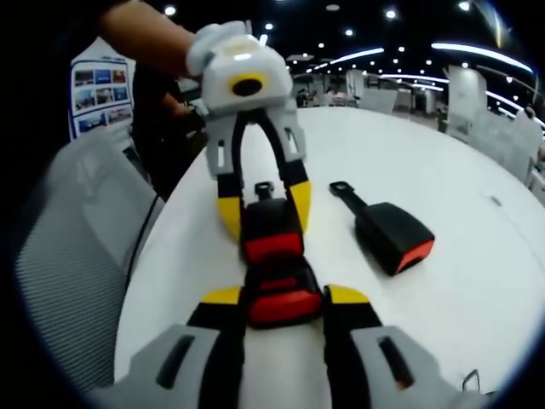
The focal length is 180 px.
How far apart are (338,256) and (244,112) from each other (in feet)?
0.539

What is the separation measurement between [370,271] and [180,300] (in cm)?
16.4

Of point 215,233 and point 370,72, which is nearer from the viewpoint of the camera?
point 215,233

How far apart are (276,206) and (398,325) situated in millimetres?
150

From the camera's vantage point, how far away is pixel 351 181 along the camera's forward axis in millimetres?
256

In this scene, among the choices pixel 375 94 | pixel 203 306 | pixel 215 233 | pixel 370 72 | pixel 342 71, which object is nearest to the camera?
pixel 203 306

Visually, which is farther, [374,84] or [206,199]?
[374,84]

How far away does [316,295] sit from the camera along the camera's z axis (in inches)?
3.90

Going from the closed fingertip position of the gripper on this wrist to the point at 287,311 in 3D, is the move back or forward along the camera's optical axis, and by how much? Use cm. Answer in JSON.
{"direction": "back", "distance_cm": 3.0}

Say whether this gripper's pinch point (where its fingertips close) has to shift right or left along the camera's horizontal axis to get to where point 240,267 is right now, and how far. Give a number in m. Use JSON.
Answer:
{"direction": "left", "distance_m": 0.039}

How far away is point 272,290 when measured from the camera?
0.103 meters

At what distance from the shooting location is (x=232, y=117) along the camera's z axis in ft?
0.511

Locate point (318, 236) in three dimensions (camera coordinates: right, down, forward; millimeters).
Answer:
(38, 28, 173)

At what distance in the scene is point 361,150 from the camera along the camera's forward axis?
1.215ft

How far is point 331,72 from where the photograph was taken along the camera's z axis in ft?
15.282

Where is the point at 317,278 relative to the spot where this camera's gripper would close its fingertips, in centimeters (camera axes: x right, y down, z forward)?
(2.6, -0.5, 0.9)

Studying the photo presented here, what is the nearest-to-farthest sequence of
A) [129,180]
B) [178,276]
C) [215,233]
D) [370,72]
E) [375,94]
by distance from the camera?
1. [178,276]
2. [215,233]
3. [129,180]
4. [375,94]
5. [370,72]

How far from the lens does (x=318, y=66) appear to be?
4.658 m

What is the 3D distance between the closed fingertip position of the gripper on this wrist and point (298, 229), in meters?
0.048

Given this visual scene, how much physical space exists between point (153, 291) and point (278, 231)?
0.451ft

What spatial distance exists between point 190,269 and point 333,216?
0.162 meters

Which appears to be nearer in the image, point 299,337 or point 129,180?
point 299,337

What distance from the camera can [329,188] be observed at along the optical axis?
0.796 feet

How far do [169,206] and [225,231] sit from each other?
142 mm

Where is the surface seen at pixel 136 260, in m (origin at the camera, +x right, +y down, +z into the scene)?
(-0.178, 0.066, 0.164)

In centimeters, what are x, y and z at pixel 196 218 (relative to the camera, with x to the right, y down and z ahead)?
(-11.1, 1.5, 22.1)

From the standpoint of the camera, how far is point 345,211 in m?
0.198
